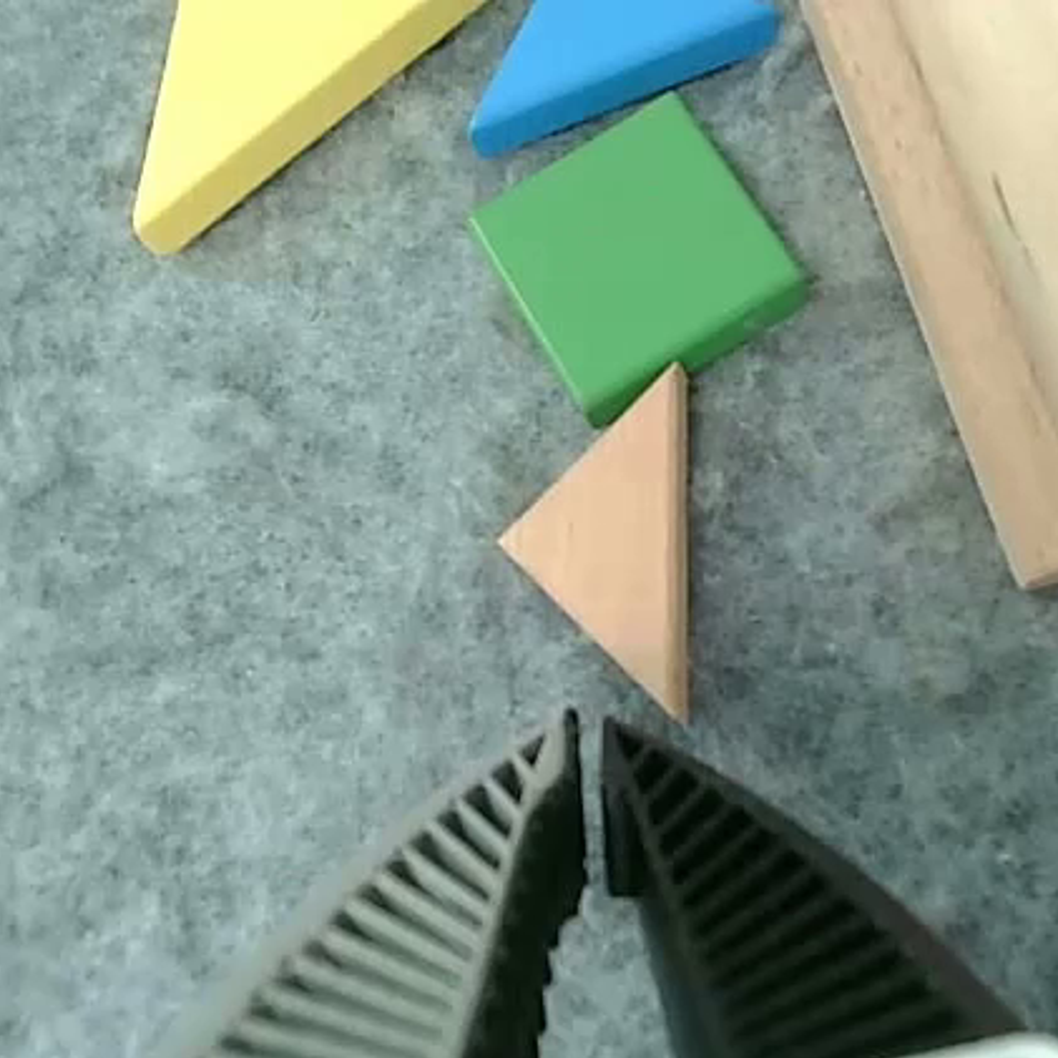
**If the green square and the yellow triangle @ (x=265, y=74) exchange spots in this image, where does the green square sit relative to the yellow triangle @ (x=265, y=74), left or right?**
left

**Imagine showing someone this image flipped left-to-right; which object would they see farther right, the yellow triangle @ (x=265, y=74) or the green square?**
the yellow triangle

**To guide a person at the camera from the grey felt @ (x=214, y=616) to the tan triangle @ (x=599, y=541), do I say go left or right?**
right

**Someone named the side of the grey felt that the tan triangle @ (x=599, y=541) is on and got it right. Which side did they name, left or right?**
right

